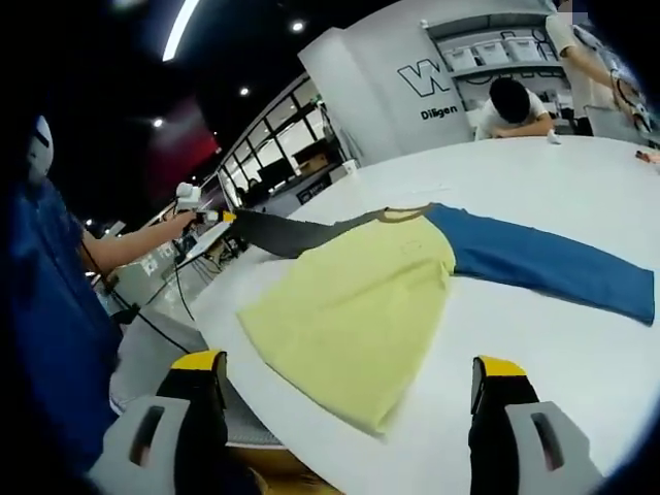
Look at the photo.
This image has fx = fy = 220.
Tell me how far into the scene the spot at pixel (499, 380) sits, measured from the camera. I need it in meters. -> 0.062
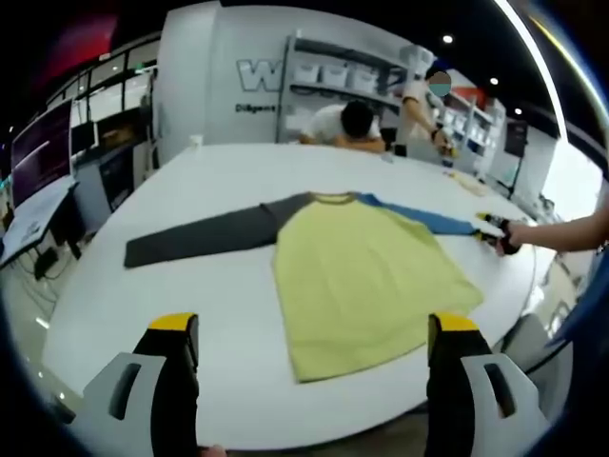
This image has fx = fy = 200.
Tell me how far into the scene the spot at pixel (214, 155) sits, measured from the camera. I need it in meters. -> 0.438
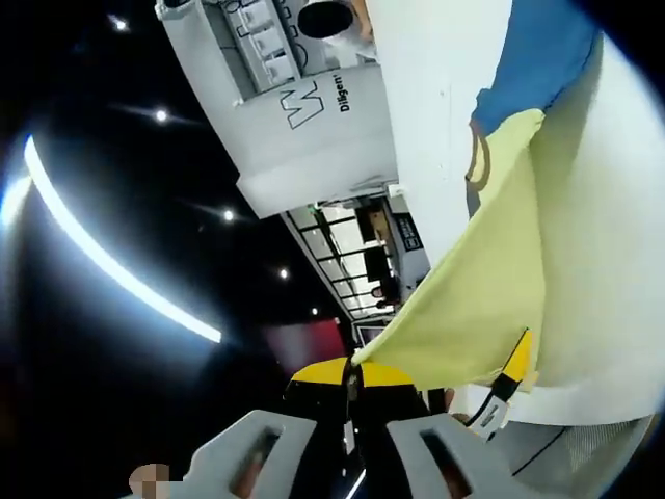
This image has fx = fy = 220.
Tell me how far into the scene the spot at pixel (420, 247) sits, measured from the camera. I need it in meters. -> 2.385
